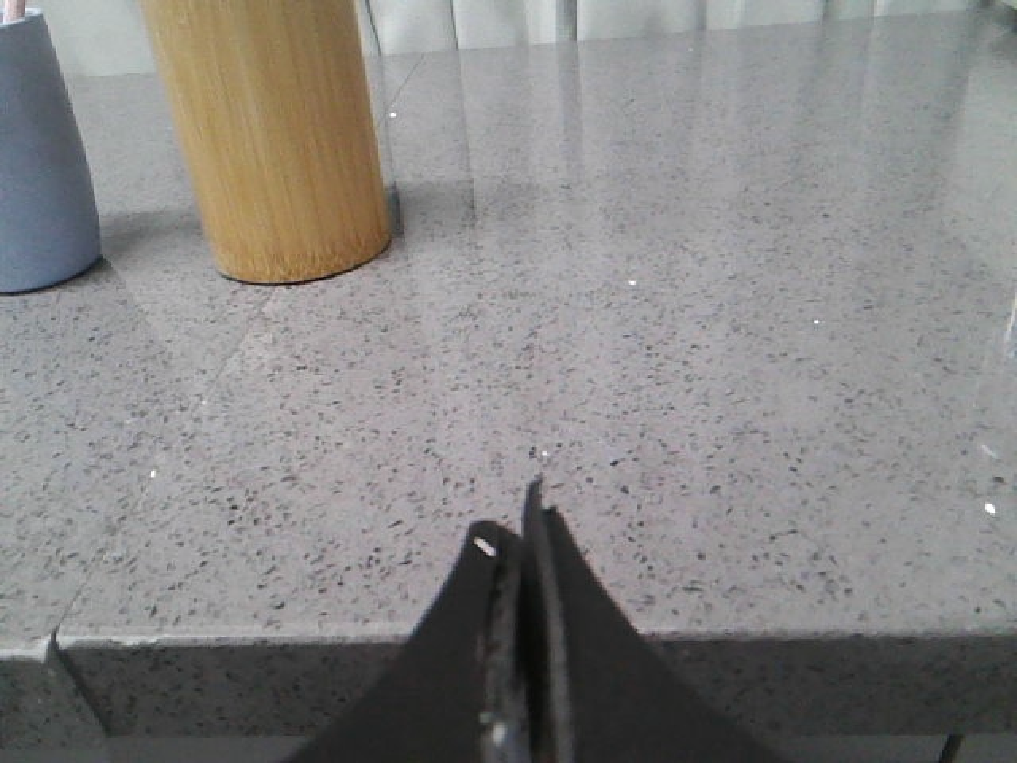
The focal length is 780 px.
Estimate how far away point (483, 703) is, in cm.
7.0
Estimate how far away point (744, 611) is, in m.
0.17
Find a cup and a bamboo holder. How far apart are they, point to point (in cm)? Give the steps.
Cup: at (48, 197), depth ≈ 33.2 cm
Bamboo holder: at (262, 75), depth ≈ 28.7 cm
Offset across the image ≈ 10.9 cm
Depth offset = 33.2 - 28.7 = 4.5 cm
Distance = √(offset across the image² + depth offset²) = √(10.9² + 4.5²) = 11.8 cm
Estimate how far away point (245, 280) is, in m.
0.33
